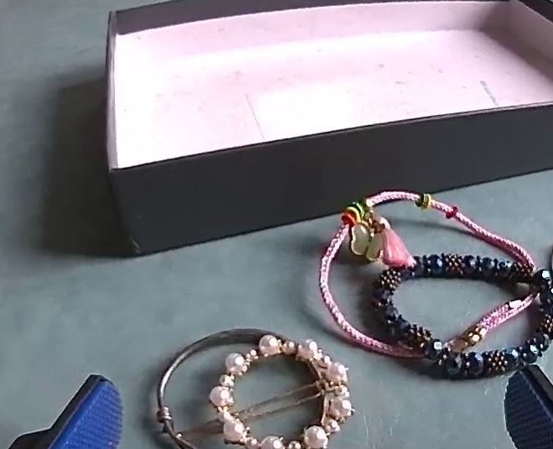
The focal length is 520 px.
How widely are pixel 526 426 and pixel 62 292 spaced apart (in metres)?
0.160

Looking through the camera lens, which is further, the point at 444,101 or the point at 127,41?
the point at 127,41

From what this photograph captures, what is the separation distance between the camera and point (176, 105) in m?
0.272

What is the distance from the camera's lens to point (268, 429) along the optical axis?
0.142 metres

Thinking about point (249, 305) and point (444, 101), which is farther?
point (444, 101)

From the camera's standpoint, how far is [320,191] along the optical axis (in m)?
0.195

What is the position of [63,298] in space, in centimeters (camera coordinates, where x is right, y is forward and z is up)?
(-8.0, 18.0, -2.7)

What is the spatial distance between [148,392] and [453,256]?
0.383 ft

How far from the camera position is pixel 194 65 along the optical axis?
1.010ft

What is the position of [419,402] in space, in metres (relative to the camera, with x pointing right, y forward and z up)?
(0.043, 0.146, -0.054)

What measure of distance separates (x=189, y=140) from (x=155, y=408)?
0.137 metres

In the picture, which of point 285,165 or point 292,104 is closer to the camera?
point 285,165

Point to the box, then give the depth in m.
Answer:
(356, 179), 0.196 m

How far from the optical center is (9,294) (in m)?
0.181

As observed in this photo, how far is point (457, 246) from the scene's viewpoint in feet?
0.636

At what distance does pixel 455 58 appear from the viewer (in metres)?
0.313

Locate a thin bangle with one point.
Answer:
(180, 379)

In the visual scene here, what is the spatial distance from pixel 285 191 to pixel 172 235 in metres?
0.045

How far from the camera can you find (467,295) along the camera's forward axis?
0.175 metres

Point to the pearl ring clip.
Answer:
[254,411]
